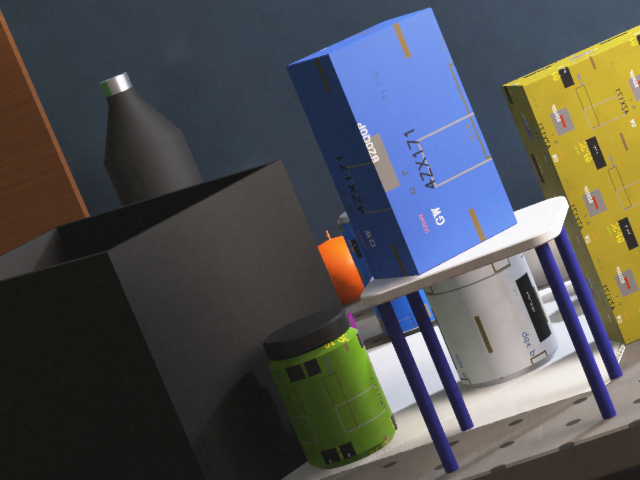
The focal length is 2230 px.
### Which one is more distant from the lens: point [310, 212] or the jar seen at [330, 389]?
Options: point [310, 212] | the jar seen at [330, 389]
point [310, 212]

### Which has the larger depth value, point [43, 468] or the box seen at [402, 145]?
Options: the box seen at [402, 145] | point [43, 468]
point [43, 468]

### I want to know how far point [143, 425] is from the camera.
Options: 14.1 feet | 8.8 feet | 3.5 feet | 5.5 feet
5.5 feet

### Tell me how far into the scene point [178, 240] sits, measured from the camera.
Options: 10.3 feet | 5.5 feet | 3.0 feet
5.5 feet

